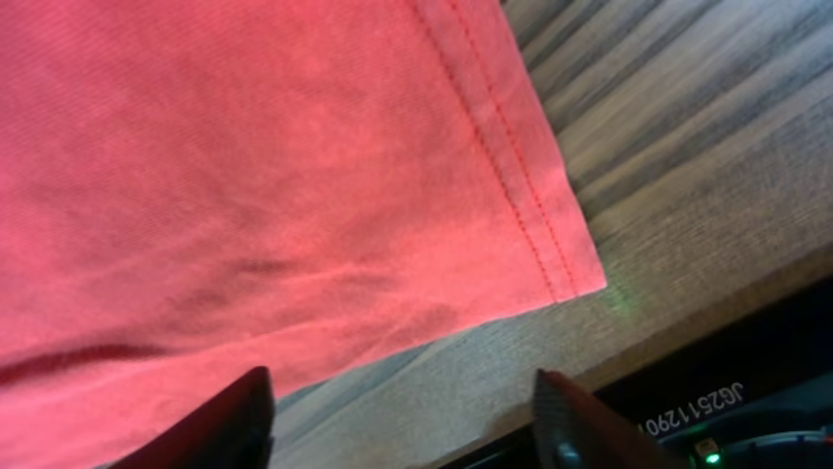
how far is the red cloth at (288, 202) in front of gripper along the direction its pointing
0.8 inches
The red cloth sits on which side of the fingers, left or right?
left
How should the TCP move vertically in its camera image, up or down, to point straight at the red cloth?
up
